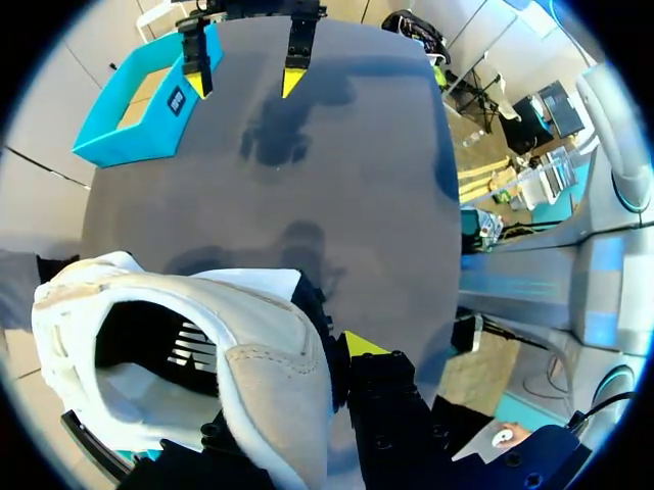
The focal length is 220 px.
**Question:** Give me the range from the camera to the surface at column 496, row 254. Measure in centimetres.
**Answer:** Approximately 60.2cm

**Question:** Between the surface at column 421, row 234 and the surface at column 153, row 170, what's the distance, in centimetres?
**Answer:** Approximately 59.0cm

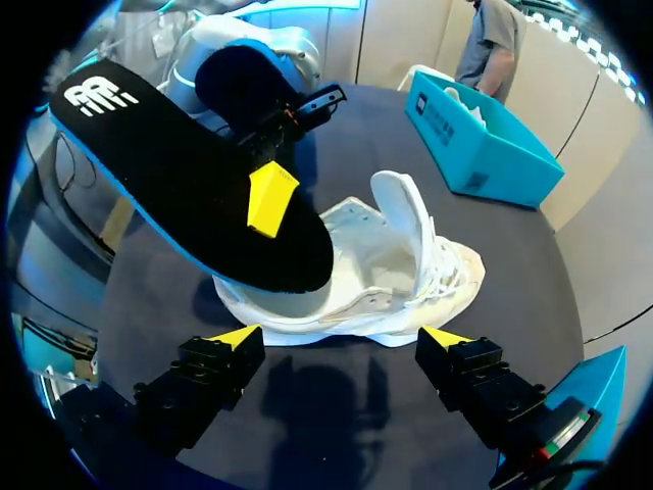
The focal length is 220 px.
**Question:** Give me the range from the camera to the surface at column 442, row 270. Measure in centimetres.
**Answer:** Approximately 16.8cm

**Question:** Between the surface at column 348, row 344 and the surface at column 293, row 377, what's the distance, in centimetres?
**Answer:** Approximately 7.1cm

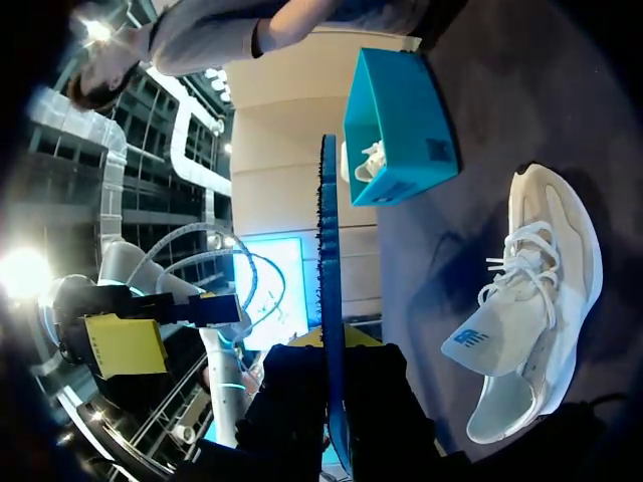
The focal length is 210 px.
**Question:** Give me the range from the camera to the surface at column 251, row 158. Measure in centimetres.
**Answer:** Approximately 184.3cm

**Question:** Between the surface at column 387, row 267 and the surface at column 181, row 159, what's the distance, in centimetres?
**Answer:** Approximately 486.0cm

